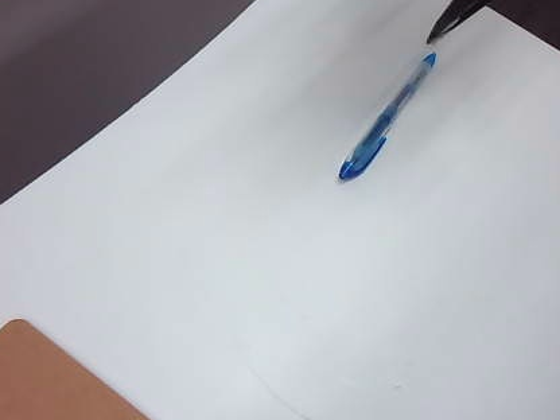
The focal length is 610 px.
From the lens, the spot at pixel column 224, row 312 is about 37.6 cm away.
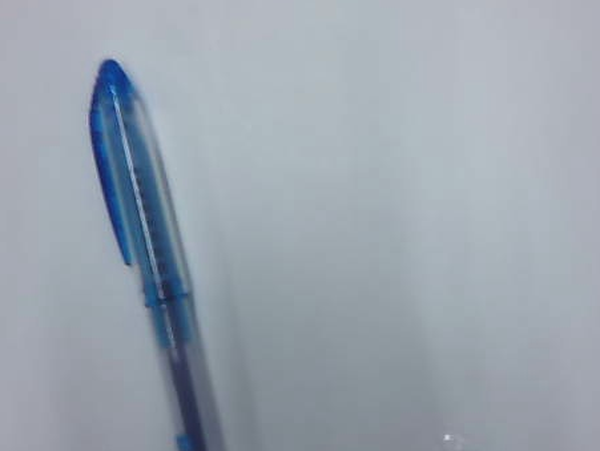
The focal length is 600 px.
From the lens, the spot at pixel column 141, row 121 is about 18.3 cm away.
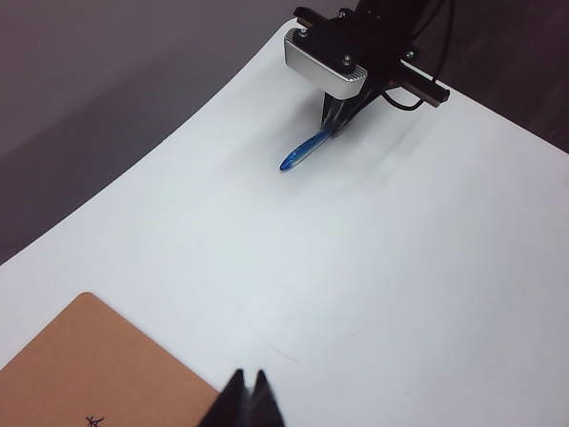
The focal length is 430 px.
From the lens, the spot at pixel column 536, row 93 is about 154.4 cm away.
